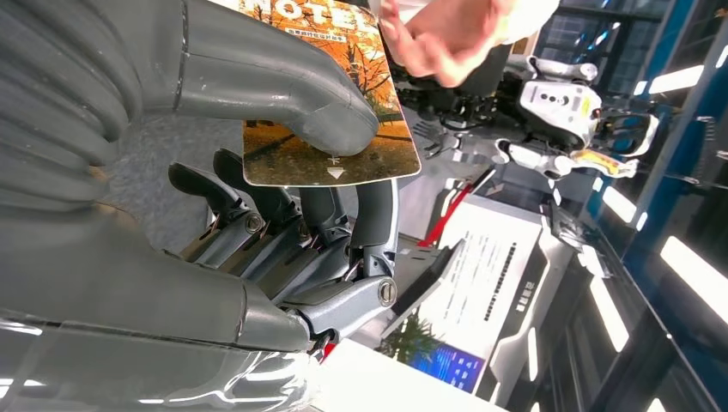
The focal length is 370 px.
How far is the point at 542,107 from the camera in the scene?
1.846 meters

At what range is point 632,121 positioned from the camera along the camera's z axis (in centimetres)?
180.3

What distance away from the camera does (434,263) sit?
1354 millimetres

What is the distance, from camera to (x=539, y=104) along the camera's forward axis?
185.4 centimetres

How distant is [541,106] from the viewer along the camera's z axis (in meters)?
1.849

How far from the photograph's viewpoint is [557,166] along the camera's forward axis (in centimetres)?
180.5
